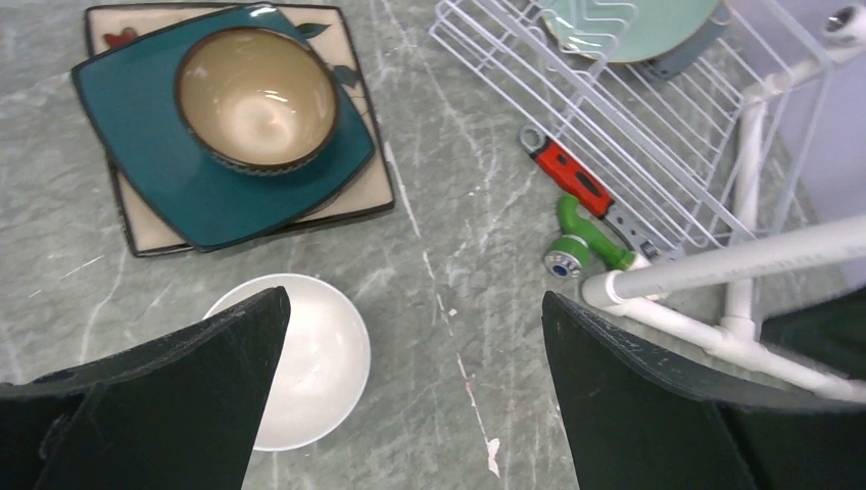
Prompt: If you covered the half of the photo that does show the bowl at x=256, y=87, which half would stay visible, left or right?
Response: right

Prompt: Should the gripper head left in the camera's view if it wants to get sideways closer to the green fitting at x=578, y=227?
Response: no

